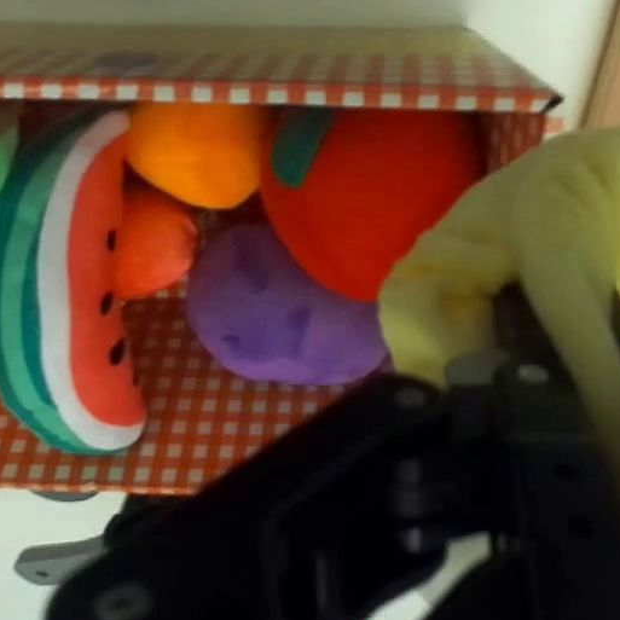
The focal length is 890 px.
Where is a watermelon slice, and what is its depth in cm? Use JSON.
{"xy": [48, 331], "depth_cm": 29.8}
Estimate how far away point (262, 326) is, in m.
0.332
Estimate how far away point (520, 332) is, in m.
0.145
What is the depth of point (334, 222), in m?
0.288
